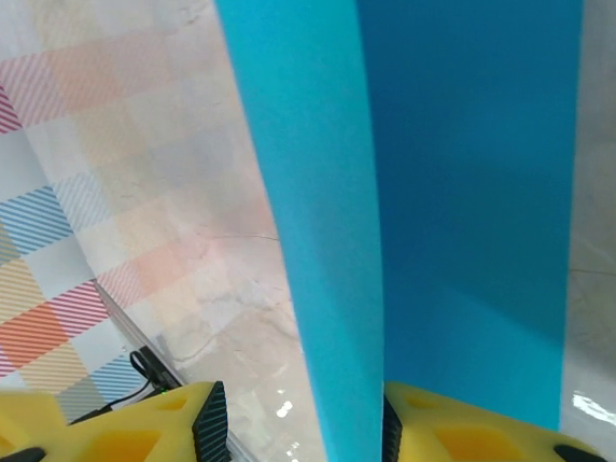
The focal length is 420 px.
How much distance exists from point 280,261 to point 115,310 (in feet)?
1.830

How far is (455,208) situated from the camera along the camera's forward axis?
93 millimetres

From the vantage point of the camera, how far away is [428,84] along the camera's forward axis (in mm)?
85

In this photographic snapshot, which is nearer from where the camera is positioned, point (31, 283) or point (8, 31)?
point (8, 31)

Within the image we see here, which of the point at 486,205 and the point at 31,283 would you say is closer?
the point at 486,205

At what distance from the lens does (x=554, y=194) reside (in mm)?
77

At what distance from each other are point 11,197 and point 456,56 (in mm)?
686

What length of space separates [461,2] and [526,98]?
0.065ft

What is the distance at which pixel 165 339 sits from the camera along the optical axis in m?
0.431

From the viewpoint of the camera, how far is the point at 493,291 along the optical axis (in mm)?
95

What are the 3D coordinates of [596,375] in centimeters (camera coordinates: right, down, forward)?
(5.9, 2.9, 8.7)

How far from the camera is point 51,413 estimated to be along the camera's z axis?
0.472ft

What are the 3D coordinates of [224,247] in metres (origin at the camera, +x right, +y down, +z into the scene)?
(-0.040, 0.008, 0.202)

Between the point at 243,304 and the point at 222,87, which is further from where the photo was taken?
the point at 243,304

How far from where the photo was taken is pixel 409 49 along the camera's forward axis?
85mm

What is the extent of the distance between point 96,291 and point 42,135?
349 mm

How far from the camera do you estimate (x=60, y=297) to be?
0.673m

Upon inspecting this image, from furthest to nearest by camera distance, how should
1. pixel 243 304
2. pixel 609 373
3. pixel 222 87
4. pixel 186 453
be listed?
pixel 243 304, pixel 222 87, pixel 609 373, pixel 186 453

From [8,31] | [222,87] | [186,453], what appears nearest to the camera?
[186,453]

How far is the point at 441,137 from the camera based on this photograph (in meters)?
0.088

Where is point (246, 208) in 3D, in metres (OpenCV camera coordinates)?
(-0.025, -0.009, 0.168)

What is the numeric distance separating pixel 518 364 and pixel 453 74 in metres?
0.067
